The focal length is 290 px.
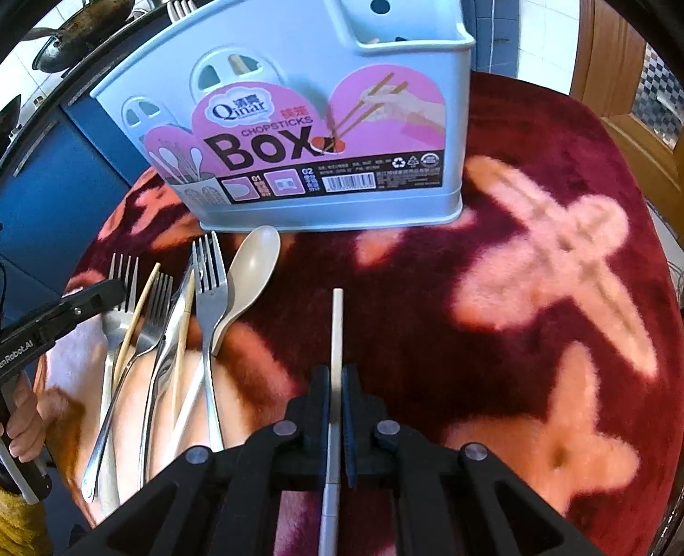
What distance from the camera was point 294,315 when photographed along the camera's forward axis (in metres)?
0.139

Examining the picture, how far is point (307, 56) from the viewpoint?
0.081 metres

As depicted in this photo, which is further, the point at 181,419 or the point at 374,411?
the point at 181,419

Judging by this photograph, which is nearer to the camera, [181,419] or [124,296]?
[181,419]

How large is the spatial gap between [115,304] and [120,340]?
26mm

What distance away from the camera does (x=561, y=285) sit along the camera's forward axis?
0.120 m

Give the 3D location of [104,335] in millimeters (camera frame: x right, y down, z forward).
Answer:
(-188, 41, 164)

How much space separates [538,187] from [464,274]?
0.099 metres

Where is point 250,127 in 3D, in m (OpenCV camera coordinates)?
(-0.040, -0.069, 0.111)

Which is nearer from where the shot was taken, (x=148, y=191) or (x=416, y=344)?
(x=416, y=344)

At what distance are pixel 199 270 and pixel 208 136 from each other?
8.0 cm

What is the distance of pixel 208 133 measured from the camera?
11.4 cm

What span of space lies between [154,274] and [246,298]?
0.095 meters

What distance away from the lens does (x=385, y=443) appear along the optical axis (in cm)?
6.5

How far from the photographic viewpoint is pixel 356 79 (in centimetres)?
8.9

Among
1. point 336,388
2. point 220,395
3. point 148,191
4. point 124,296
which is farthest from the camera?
point 148,191

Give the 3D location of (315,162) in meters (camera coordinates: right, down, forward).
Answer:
(-0.012, -0.056, 0.129)

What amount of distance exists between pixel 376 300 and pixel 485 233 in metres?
0.075

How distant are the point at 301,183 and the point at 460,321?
0.343 feet

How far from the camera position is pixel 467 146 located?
0.614 ft

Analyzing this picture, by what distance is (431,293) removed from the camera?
132mm

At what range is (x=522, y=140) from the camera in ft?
0.598

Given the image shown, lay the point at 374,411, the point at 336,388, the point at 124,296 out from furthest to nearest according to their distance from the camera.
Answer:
the point at 124,296
the point at 336,388
the point at 374,411
